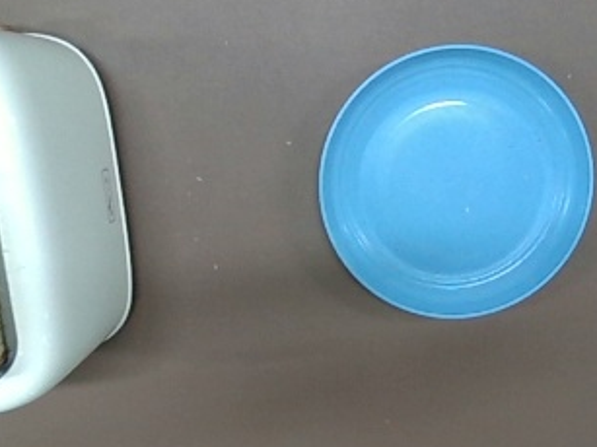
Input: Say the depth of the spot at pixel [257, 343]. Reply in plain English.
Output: Estimated at 59.4 centimeters.
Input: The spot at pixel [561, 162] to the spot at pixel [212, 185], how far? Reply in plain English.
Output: I'd say 26.0 centimeters.
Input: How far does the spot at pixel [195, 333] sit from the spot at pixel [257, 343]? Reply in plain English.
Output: Approximately 4.9 centimeters.
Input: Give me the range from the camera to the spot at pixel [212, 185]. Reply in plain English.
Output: It's 57.5 centimeters away.
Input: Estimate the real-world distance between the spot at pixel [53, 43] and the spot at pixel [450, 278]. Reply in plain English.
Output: Straight line: 33.1 centimeters.
